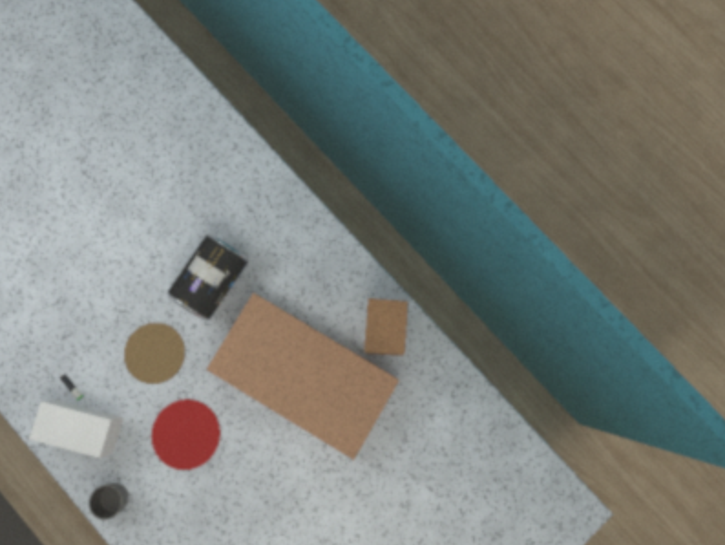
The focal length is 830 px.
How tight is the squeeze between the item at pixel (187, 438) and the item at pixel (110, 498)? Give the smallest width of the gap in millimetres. 61
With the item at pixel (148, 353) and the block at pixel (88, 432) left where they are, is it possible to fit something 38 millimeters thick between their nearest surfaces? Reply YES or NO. YES.
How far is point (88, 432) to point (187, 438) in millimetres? 138
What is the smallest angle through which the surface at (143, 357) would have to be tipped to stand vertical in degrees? 90
